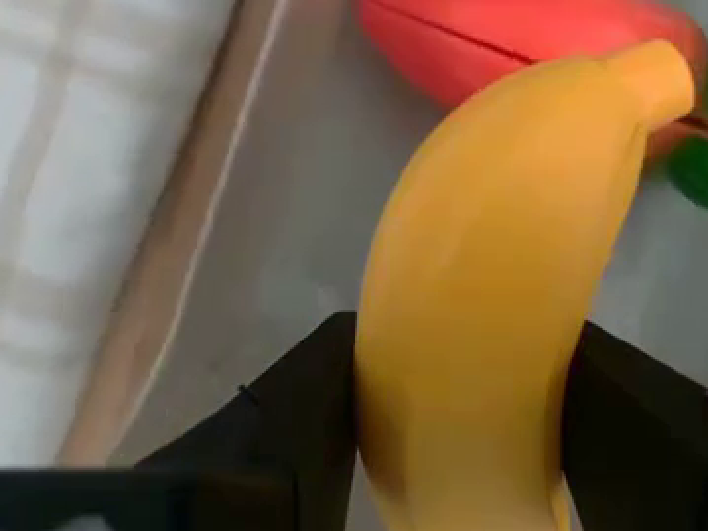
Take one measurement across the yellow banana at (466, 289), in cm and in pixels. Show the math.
True size ≈ 2.7 cm
Endpoints: (369, 264), (583, 320)
Apparent size = √((583 − 369)² + (320 − 264)²) = 221 px
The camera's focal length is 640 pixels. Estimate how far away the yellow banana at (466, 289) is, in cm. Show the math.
Distance from the camera = focal length × true size / apparent size = 640 × 2.7 / 221 = 7.8 cm
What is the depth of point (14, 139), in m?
0.132
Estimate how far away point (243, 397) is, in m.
0.072
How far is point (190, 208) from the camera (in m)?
0.150
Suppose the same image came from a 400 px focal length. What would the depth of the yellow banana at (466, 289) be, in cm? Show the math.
Distance from the camera = focal length × true size / apparent size = 400 × 2.7 / 221 = 4.9 cm
